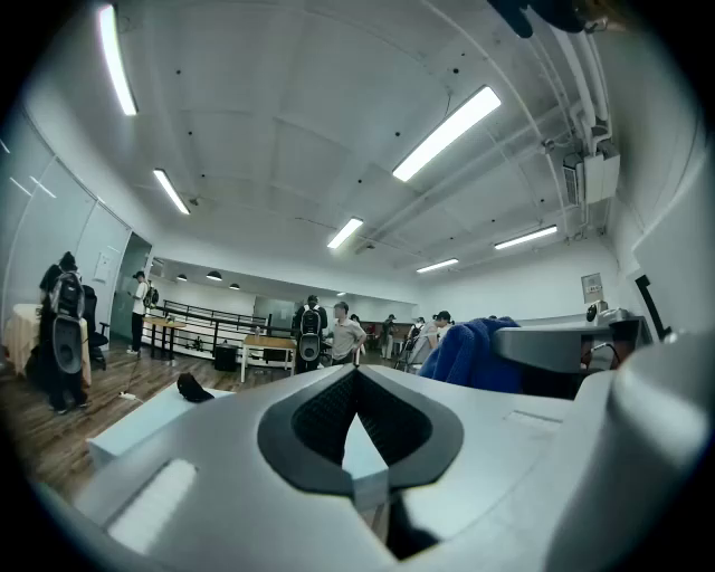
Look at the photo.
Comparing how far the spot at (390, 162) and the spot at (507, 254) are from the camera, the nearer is the spot at (390, 162).
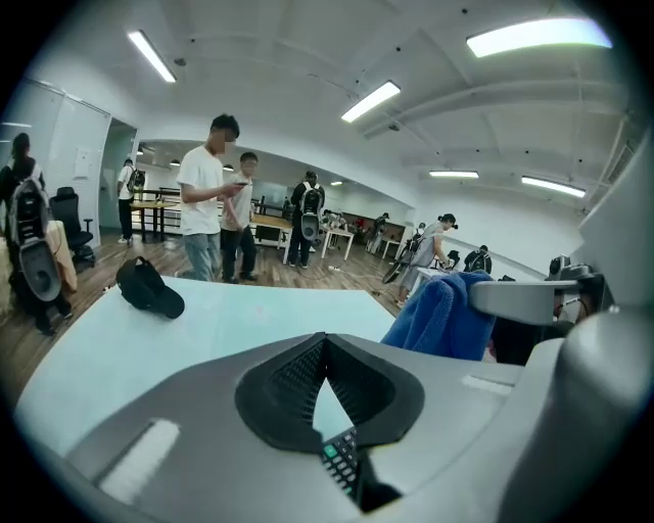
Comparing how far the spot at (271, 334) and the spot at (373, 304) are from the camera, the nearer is the spot at (271, 334).
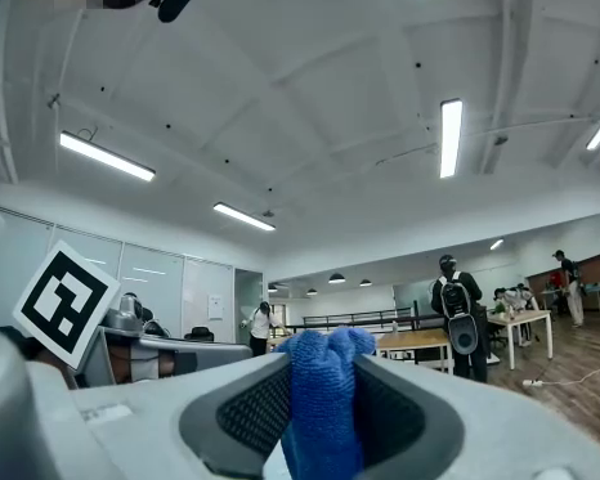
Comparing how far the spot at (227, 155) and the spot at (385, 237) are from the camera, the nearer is the spot at (227, 155).
